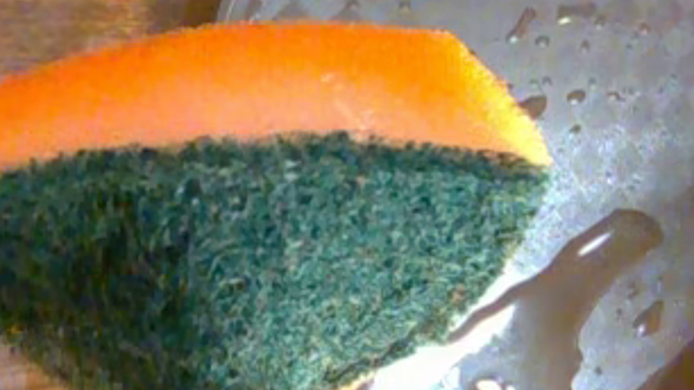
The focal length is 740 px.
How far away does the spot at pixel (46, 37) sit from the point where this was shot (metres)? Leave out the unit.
0.191

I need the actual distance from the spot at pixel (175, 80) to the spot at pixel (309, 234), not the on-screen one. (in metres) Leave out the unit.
0.019

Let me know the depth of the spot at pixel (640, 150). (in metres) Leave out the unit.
0.285

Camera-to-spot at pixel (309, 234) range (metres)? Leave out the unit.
0.067

